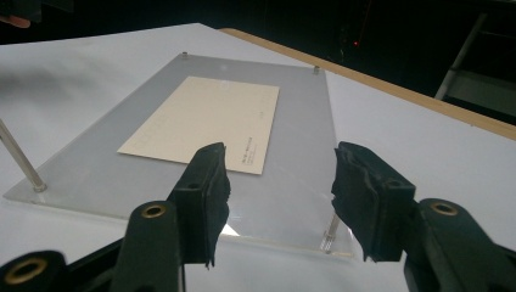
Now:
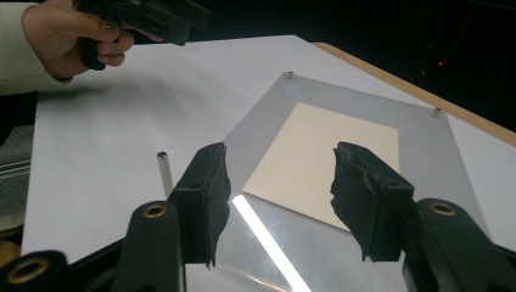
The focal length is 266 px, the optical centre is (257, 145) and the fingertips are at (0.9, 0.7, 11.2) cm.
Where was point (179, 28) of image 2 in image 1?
[28, 3]
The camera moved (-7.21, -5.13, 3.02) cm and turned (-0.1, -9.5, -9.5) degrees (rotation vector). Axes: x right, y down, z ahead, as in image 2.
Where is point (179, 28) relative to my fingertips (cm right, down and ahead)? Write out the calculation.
In image 1: (28, 3)
Lens distortion: small
Corrected for the turn = (28, 3) rotated by (0.1, 9.5, 9.5) degrees = (118, -11)
Disparity in x = 118 - 179 = -61 px
Pixels from centre = 118 - 257 = -139 px
Depth = (focal length × move right - pixels from centre × move ahead) / disparity = (266 × (-7.21) - (-139) × 3.02) / (-61) = (-1917.86 - (-419.78)) / (-61) = -1498.08 / (-61) = 24.6 cm
Right of the camera = (x - centre x) × depth / focal length = (179 - 257) × 24.6 / 266 = -7.2 cm
Down from the camera = (y - centre y) × depth / focal length = (28 - 145) × 24.6 / 266 = -10.8 cm
From the fingertips = (right, down, depth) - fingertips = (-7.2, -10.8, 24.6) - (0.9, 0.7, 11.2) = (-8.1, -11.5, 13.4) cm
Between the fingers? no
